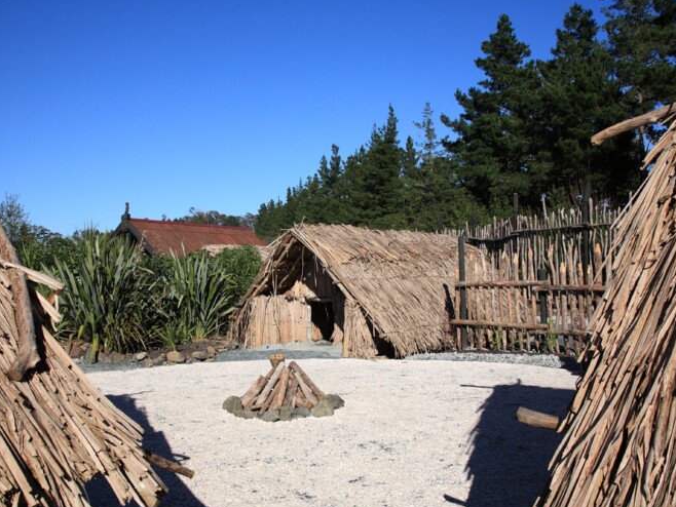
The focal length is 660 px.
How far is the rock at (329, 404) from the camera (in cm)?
765.4
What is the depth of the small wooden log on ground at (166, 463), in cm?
293.9
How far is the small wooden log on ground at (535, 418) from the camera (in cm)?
353.5
